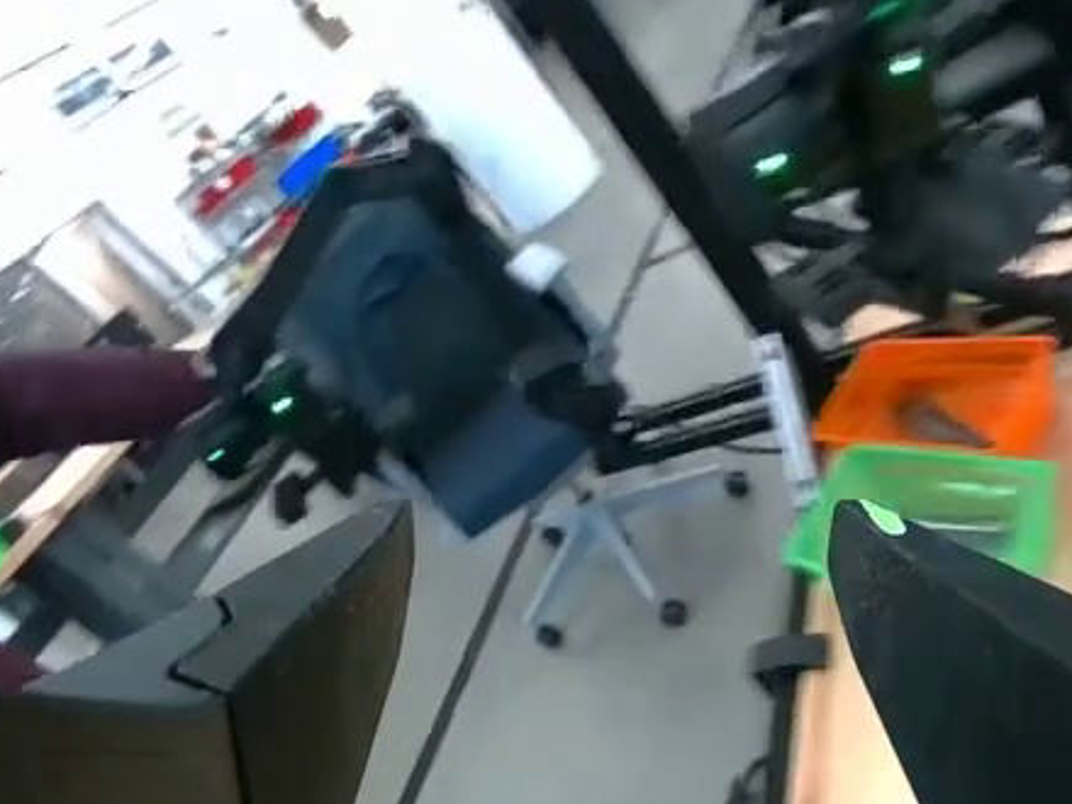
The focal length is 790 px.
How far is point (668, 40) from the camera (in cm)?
467.2
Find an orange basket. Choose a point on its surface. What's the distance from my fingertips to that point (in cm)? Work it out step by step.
Where the fingertips would meet: at (627, 532), depth ≈ 10.9 cm
Orange basket: at (951, 393), depth ≈ 62.1 cm
Forward = object depth - fingertip depth = 62.1 - 10.9 = 51.2 cm
Right of the fingertips ≈ 30.6 cm
Down from the fingertips ≈ -2.2 cm
Distance = √(forward² + right² + down²) = √(51.2² + 30.6² + (-2.2)²) = 59.7 cm
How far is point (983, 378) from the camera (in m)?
0.603
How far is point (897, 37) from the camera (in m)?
0.389
